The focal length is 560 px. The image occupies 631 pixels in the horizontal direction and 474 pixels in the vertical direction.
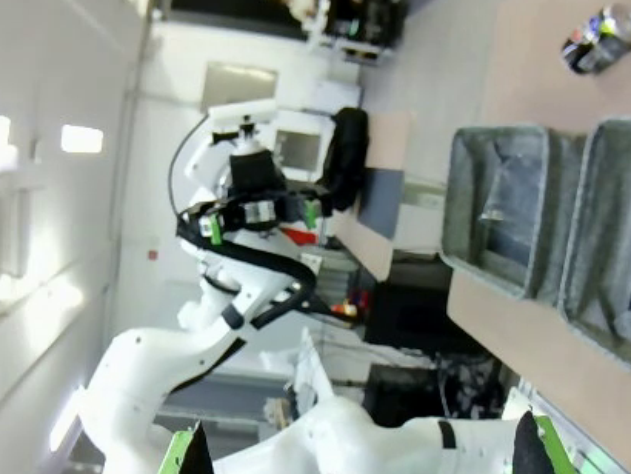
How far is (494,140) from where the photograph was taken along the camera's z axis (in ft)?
2.881

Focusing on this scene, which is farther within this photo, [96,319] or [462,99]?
[96,319]

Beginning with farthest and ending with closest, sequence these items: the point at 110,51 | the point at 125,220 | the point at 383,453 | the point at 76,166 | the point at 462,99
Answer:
the point at 125,220, the point at 110,51, the point at 76,166, the point at 462,99, the point at 383,453

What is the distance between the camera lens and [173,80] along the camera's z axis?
5513mm

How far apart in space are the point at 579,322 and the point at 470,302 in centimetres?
40.8

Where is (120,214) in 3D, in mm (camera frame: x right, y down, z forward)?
(-2015, -253, 5658)

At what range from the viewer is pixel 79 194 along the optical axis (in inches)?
171.65

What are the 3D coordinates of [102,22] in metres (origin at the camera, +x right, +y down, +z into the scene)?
(-1.755, -1.809, 4.266)

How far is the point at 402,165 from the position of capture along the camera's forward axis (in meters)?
1.931

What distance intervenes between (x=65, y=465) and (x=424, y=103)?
12.974 ft

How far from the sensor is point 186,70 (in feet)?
18.082

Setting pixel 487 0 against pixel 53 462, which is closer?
pixel 487 0

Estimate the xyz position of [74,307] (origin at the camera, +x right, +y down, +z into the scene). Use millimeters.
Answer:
(-1962, 543, 4313)

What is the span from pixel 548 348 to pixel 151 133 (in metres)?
5.411

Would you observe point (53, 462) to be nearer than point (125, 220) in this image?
Yes

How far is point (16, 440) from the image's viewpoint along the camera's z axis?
3.190 m

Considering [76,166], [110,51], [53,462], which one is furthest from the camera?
[110,51]

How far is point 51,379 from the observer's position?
3.906 meters

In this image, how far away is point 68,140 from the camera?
3965mm

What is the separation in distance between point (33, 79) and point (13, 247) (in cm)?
106.1

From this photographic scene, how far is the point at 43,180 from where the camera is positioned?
357.1 centimetres

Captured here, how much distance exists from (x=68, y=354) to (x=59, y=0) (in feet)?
9.154

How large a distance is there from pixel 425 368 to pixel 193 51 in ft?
13.237
